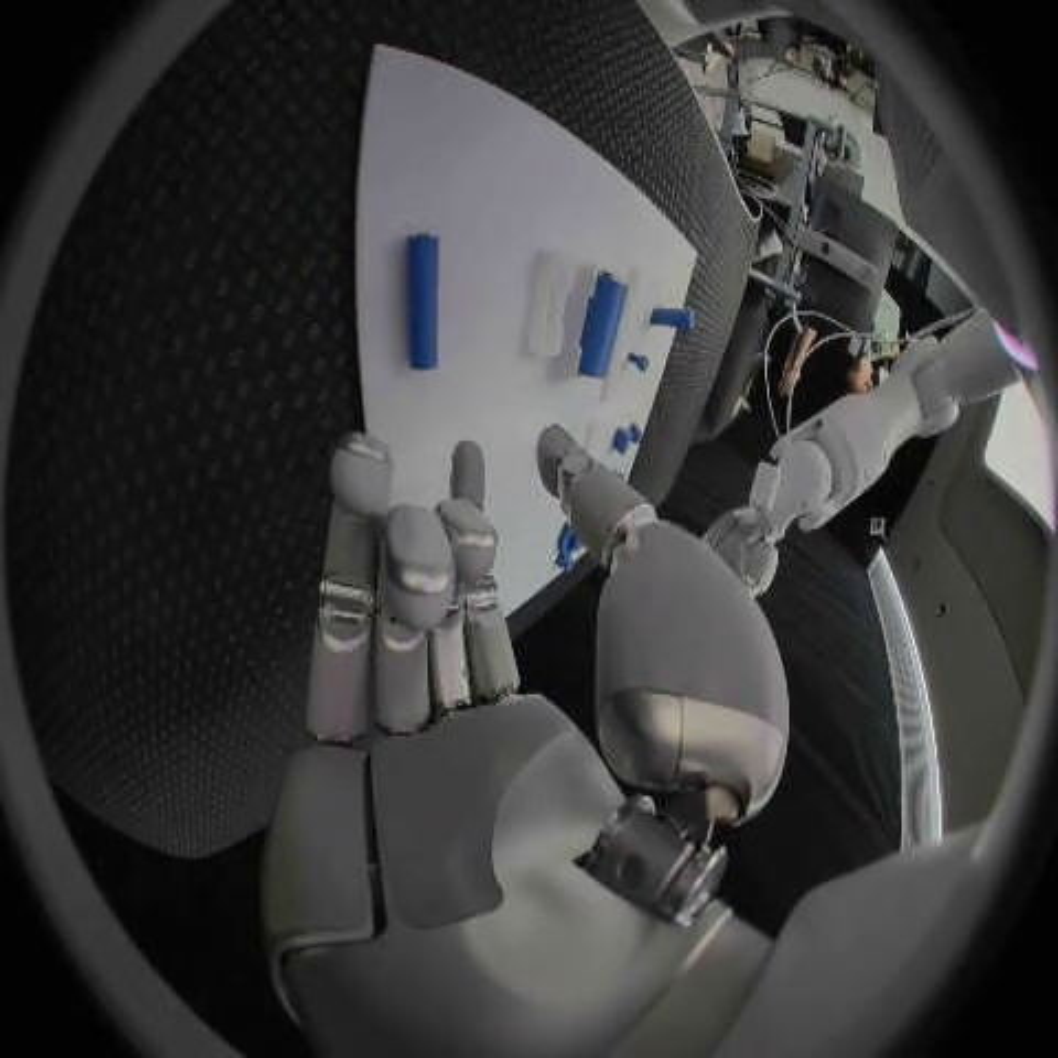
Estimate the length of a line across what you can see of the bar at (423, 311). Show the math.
Actual span: about 5.0 cm
Endpoints: (423, 234), (423, 369)
Apparent span = 369 - 234 = 135 px
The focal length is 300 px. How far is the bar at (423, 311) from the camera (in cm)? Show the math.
Distance = focal length * actual span / apparent span = 300 * 5.0 / 135 = 11.1 cm
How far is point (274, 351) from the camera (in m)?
0.092
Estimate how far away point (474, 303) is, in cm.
14.7
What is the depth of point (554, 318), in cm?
18.9
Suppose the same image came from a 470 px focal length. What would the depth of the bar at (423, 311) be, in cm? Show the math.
Distance = focal length * actual span / apparent span = 470 * 5.0 / 135 = 17.4 cm
